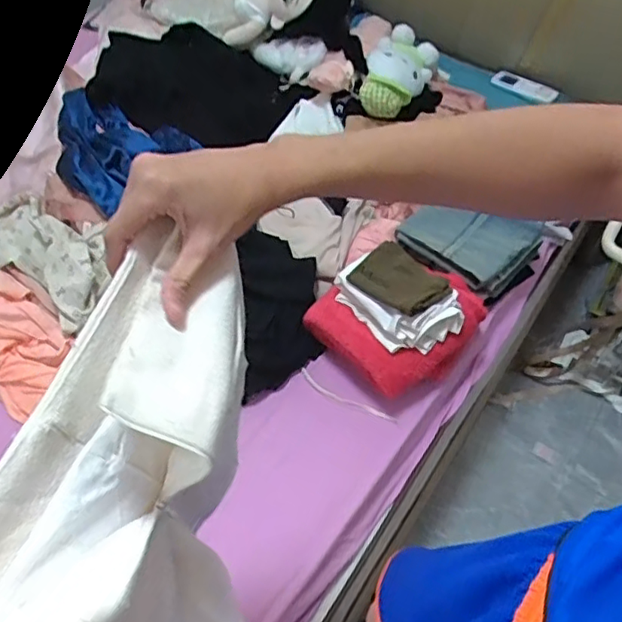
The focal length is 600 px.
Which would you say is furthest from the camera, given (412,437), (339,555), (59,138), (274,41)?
(274,41)

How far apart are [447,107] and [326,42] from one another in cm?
31.8

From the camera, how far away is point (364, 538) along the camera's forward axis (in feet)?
3.19

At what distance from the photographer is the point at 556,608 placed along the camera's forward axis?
40.2 cm

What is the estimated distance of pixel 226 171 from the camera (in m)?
0.40

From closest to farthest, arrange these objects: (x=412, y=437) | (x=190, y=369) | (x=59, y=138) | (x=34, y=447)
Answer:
1. (x=34, y=447)
2. (x=190, y=369)
3. (x=412, y=437)
4. (x=59, y=138)

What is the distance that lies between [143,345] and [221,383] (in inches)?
2.08

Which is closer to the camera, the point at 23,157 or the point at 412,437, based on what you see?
the point at 412,437

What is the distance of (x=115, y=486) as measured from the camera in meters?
0.36

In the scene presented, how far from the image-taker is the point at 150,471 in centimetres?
39.9

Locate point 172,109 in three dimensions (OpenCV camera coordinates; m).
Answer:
(-0.340, -0.493, 1.463)

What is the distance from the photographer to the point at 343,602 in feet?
3.23

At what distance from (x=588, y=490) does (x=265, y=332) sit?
0.90 metres

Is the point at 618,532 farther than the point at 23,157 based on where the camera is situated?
No

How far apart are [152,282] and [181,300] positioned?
0.03m

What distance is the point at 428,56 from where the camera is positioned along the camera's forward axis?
1.42 m

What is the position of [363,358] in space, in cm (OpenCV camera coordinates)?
(8.6, 7.8, 98.4)

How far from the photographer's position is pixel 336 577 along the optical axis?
36.94 inches

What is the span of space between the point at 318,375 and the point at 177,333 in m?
0.72

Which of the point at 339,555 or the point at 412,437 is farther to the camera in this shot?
the point at 412,437

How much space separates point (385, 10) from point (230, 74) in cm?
52.4

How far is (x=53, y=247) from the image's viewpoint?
44.69 inches

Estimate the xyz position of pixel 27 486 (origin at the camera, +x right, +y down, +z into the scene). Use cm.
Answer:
(-15.3, 9.5, 32.3)
